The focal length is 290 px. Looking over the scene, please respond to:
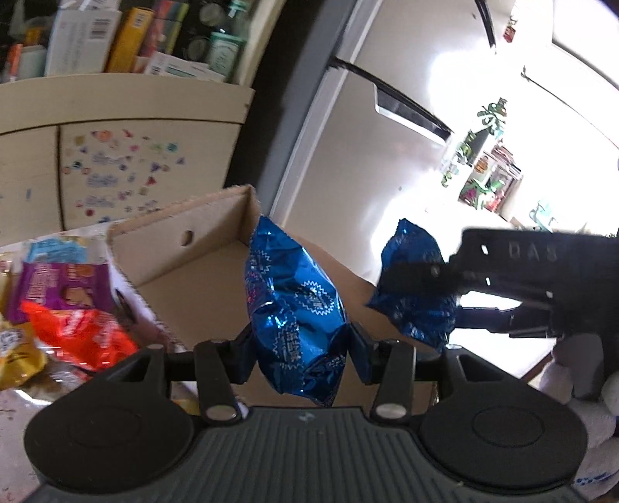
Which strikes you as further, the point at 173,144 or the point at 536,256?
the point at 173,144

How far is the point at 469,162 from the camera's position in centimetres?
248.9

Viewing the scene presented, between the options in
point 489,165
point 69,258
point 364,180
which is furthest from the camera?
point 489,165

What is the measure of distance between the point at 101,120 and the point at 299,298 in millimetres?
324

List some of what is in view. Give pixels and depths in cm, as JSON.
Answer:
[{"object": "shiny blue snack packet", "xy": [294, 310], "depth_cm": 13.1}, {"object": "beige cabinet", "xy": [116, 163], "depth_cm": 30.1}, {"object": "open cardboard box", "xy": [174, 248], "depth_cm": 28.6}]

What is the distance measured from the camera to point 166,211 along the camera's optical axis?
9.85 inches

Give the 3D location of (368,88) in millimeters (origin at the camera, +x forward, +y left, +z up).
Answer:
(377, -95, 261)

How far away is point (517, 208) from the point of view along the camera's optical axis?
359.7 centimetres

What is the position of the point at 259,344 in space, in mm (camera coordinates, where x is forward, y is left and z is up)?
(121, 20, -37)

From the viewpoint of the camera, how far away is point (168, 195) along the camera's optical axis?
15.62 inches

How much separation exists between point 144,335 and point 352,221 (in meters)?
0.51

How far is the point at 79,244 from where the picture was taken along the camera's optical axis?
0.28m

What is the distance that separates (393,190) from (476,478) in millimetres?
707

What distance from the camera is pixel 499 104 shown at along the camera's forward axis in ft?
8.33

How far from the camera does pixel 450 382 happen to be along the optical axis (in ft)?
0.23

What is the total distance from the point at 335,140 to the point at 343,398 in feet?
1.18

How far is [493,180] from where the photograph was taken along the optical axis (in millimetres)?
3401

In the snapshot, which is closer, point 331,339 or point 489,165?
point 331,339
